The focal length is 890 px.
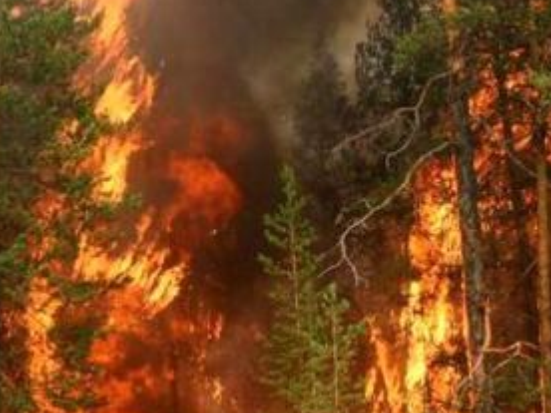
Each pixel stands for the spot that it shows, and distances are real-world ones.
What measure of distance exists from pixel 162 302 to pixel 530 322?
1217 cm

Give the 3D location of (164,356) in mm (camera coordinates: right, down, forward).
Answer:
(-3855, 5204, 30417)

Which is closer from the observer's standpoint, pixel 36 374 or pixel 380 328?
pixel 36 374

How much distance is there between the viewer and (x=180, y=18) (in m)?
36.4

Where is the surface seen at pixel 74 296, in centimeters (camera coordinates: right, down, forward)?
(-436, 195, 1893)

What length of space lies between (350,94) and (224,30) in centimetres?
594

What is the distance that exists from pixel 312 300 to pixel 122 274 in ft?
29.4

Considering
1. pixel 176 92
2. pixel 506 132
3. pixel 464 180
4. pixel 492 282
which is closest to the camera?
pixel 464 180

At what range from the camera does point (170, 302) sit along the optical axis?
31027 millimetres

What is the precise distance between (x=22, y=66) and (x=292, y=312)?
10.0 m

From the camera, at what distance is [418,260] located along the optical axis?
2603 cm

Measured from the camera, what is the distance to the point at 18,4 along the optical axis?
864 inches

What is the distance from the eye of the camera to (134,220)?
3181 centimetres

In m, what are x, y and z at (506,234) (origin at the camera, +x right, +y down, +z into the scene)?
(6.80, 0.85, 26.94)

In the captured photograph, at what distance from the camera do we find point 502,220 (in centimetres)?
2667

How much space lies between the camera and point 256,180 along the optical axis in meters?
34.8

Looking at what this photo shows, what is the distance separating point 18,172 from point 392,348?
15.4 metres

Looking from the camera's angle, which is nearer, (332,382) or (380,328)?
(332,382)

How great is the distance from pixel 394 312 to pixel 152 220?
9192 mm

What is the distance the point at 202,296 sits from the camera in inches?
1248

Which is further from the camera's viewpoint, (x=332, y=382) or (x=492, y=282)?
(x=492, y=282)

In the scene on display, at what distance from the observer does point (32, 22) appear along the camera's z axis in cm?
2011

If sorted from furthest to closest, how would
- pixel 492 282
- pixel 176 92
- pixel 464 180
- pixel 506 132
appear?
pixel 176 92, pixel 492 282, pixel 506 132, pixel 464 180
